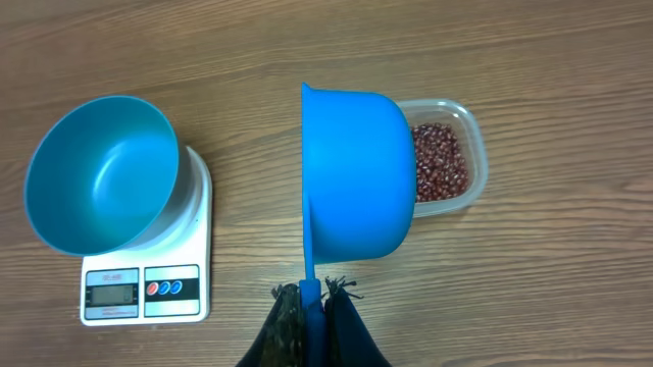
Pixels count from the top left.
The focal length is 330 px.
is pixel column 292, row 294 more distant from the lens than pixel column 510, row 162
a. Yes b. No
b
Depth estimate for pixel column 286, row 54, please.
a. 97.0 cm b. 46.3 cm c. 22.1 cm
b
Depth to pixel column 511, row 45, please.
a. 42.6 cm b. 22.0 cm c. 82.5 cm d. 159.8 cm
a
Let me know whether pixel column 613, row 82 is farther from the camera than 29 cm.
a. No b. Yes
b
